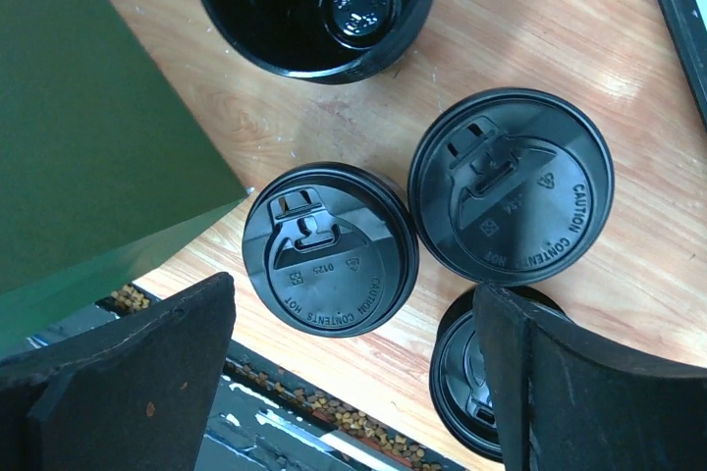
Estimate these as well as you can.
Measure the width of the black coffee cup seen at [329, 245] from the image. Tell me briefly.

Close to 85 millimeters.

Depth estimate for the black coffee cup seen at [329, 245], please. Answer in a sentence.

Its depth is about 199 millimeters.

